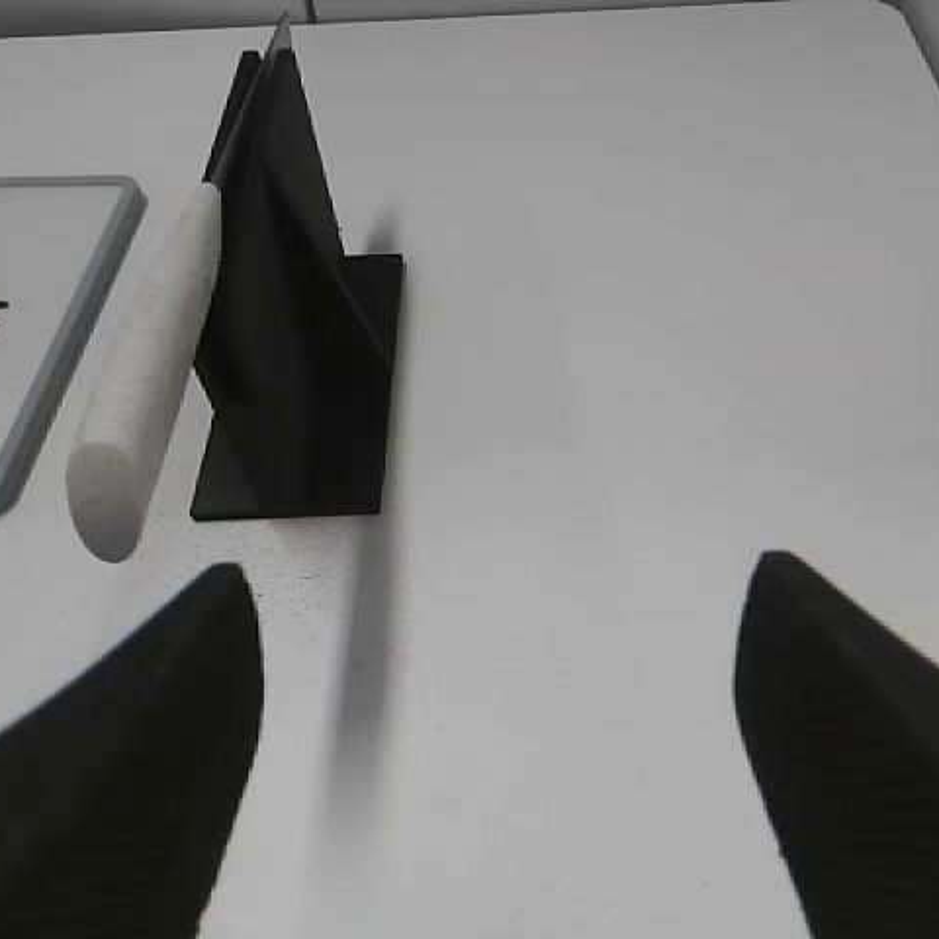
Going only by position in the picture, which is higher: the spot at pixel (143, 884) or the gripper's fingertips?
The gripper's fingertips.
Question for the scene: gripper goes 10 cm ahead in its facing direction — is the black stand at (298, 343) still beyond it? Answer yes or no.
Yes.
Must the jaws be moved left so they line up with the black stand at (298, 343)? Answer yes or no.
Yes.
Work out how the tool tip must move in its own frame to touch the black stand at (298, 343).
Left by 7.8 cm, down by 5.4 cm, forward by 26.9 cm.
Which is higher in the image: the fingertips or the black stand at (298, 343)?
The black stand at (298, 343).
